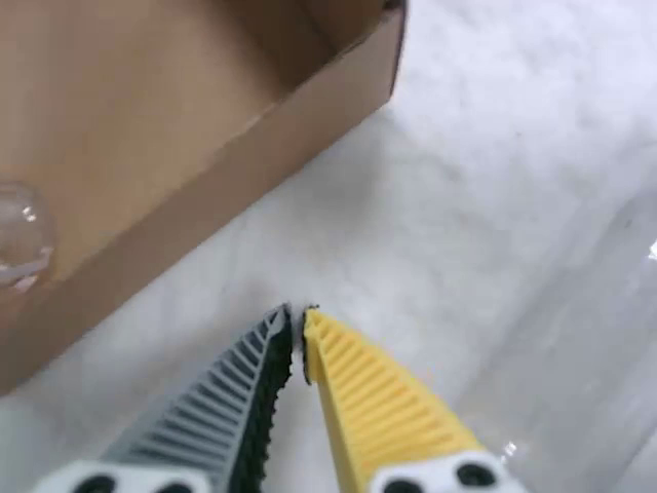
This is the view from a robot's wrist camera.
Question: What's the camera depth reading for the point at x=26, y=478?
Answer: It's roughly 16.8 centimetres from the lens.

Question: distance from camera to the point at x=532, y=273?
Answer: It's 15.3 centimetres away.

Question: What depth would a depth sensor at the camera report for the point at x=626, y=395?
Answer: 14.5 centimetres.

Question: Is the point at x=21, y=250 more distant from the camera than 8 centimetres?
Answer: Yes

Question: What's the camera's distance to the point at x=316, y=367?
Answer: That's 11.8 centimetres.

